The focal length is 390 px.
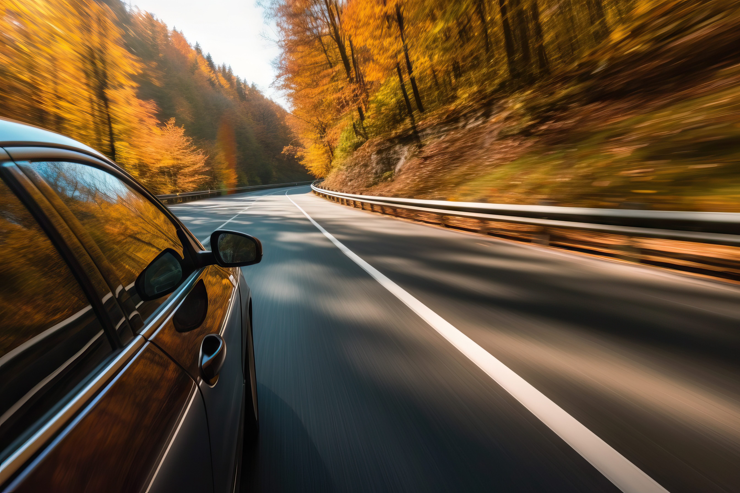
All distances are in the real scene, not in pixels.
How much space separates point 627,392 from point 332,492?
1.85m

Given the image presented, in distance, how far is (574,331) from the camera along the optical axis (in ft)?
10.9

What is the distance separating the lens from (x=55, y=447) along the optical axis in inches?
29.3

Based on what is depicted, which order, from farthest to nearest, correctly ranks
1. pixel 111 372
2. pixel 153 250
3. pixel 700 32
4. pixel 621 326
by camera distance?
pixel 700 32
pixel 621 326
pixel 153 250
pixel 111 372

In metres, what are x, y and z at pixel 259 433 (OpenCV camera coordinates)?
(-0.60, 1.01, 2.09)

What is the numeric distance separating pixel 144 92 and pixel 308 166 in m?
24.8

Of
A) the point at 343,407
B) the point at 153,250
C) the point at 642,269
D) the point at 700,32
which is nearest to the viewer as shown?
the point at 153,250

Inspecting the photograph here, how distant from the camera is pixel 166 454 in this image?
94 centimetres

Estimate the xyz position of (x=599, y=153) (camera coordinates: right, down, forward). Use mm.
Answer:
(5414, -2193, 9141)

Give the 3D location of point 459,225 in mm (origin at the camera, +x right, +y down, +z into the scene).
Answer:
(2424, -565, 10508)

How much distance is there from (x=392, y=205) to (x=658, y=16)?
364 inches

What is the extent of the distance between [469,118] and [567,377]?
718 inches

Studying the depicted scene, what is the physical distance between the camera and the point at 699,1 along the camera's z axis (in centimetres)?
936

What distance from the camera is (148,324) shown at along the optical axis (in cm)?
132

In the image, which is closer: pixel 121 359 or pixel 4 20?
pixel 121 359

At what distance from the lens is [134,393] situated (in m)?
1.01

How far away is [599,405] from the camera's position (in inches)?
87.6

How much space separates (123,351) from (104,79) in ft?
75.0

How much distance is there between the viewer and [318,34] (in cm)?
2853

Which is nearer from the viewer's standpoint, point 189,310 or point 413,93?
point 189,310

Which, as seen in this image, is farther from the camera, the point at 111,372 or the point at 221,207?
the point at 221,207

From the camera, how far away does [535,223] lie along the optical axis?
7227 mm

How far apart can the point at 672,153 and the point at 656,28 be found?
18.6 feet
